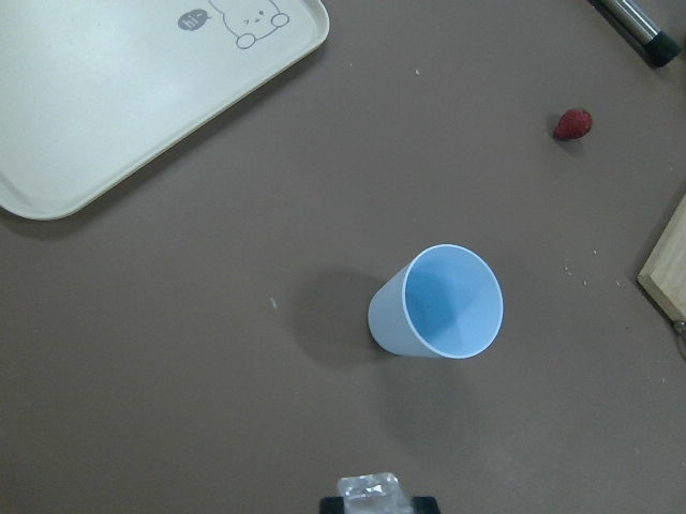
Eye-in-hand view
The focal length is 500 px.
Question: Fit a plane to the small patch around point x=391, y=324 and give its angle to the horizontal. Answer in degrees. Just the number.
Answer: 82

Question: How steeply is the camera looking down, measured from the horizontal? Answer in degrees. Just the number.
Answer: 64

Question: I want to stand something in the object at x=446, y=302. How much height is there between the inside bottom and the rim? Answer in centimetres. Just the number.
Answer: 8

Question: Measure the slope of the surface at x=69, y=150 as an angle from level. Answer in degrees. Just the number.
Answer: 0

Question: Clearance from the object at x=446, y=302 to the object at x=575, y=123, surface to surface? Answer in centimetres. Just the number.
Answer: 24

